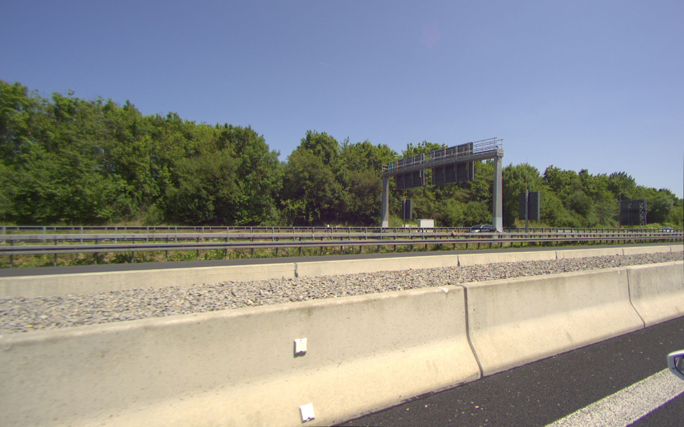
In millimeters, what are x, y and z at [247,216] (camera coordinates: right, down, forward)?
(-10757, 56, 38669)

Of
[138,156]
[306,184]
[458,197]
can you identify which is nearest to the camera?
[138,156]

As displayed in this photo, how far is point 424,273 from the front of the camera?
5.27 meters

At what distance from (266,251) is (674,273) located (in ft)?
56.3

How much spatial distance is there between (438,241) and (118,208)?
95.7ft

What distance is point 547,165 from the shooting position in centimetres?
7913

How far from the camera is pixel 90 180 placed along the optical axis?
31728 mm

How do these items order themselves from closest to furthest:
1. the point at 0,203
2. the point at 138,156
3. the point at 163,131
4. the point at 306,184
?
1. the point at 0,203
2. the point at 138,156
3. the point at 163,131
4. the point at 306,184

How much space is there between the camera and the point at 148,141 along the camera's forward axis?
35.9 metres

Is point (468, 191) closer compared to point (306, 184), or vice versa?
point (306, 184)

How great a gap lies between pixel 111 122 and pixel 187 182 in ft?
37.0

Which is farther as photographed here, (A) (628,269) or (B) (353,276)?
(A) (628,269)

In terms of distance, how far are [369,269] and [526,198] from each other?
30819 mm

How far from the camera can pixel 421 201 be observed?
52349 millimetres

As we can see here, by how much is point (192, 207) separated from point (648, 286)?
36302mm

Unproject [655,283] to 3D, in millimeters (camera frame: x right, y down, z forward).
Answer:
(5161, 1067, 5824)

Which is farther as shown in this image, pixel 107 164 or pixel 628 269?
pixel 107 164

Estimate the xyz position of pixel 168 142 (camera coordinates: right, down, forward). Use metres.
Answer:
(-19.19, -7.69, 38.23)

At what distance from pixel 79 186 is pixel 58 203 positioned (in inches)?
98.4

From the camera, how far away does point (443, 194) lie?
59.3 m

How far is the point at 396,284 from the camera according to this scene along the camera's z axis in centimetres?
438

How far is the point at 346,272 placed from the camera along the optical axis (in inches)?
218

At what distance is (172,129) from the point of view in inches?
1549
